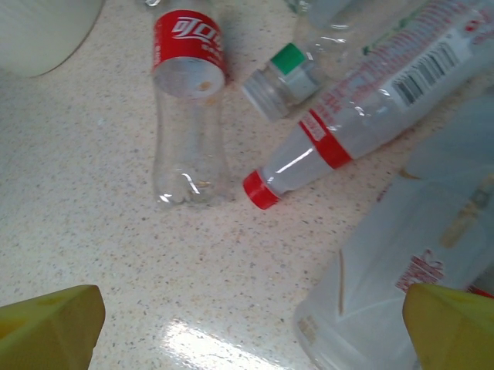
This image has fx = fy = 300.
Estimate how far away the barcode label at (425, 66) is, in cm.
17.4
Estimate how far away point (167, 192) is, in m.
0.22
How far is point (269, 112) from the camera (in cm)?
22.4
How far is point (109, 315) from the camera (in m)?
0.29
